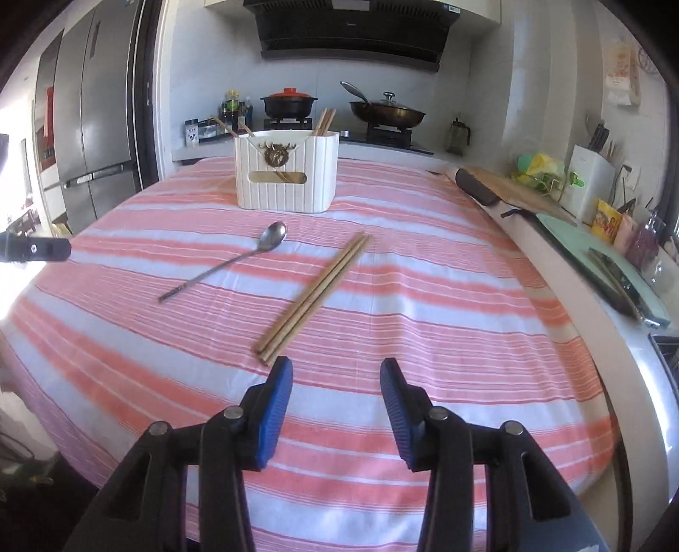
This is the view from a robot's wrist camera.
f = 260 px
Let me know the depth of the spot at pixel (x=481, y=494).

0.107 m

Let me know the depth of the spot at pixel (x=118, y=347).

0.168 m

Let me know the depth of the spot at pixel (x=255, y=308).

0.228 m

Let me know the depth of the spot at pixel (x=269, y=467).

0.122 m

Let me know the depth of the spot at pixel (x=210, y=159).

0.751 m

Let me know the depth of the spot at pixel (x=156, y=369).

0.162 m

